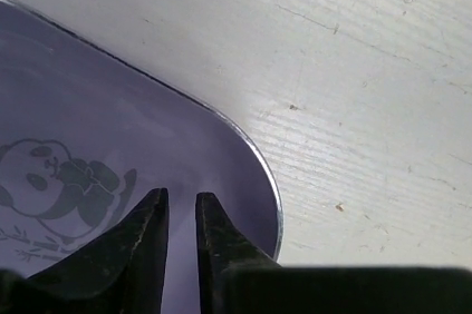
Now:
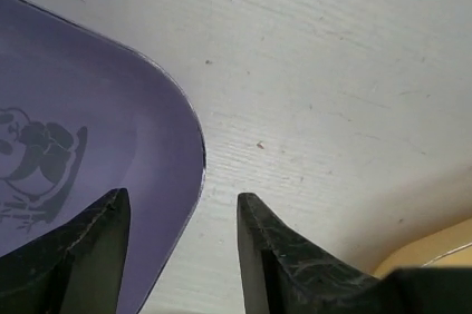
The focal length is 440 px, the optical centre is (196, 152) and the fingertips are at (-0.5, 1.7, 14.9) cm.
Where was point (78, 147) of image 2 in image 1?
[124, 191]
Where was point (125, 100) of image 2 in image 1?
[186, 145]
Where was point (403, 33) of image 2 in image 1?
out of view
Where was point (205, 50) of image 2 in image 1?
[292, 93]
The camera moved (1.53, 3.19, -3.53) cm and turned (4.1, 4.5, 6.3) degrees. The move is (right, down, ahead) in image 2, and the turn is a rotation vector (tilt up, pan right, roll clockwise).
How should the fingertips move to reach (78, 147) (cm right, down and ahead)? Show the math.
Same point in image 1: (124, 191)
Lens distortion: small
Corrected for the turn = (124, 191) rotated by (-4.1, -4.5, -6.3) degrees = (94, 234)
Parallax in y = 234 - 147 = 87 px
Pixels from centre = 234 - 152 = 82 px
Depth = (focal length × move down - pixels from centre × move ahead) / parallax = (440 × 3.19 - 82 × (-3.53)) / 87 = (1403.6 - (-289.46)) / 87 = 1693.06 / 87 = 19.5 cm
Right of the camera = (x - centre x) × depth / focal length = (78 - 196) × 19.5 / 440 = -5.2 cm
Down from the camera = (y - centre y) × depth / focal length = (147 - 152) × 19.5 / 440 = -0.2 cm
Offset = (right, down, depth) - fingertips = (-5.2, -0.2, 19.5) - (-0.5, 1.7, 14.9) = (-4.7, -1.9, 4.6) cm
If I closed now, would that point be between the fingertips? no
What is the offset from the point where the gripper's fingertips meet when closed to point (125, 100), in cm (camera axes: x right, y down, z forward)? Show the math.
Same point in image 1: (186, 145)
Lens distortion: small
Corrected for the turn = (186, 145) rotated by (-4.1, -4.5, -6.3) degrees = (152, 180)
Parallax in y = 180 - 100 = 80 px
Pixels from centre = 180 - 152 = 28 px
Depth = (focal length × move down - pixels from centre × move ahead) / parallax = (440 × 3.19 - 28 × (-3.53)) / 80 = (1403.6 - (-98.84)) / 80 = 1502.44 / 80 = 18.8 cm
Right of the camera = (x - centre x) × depth / focal length = (125 - 196) × 18.8 / 440 = -3.0 cm
Down from the camera = (y - centre y) × depth / focal length = (100 - 152) × 18.8 / 440 = -2.2 cm
Offset = (right, down, depth) - fingertips = (-3.0, -2.2, 18.8) - (-0.5, 1.7, 14.9) = (-2.5, -3.9, 3.9) cm
If I closed now, would that point be between the fingertips? no
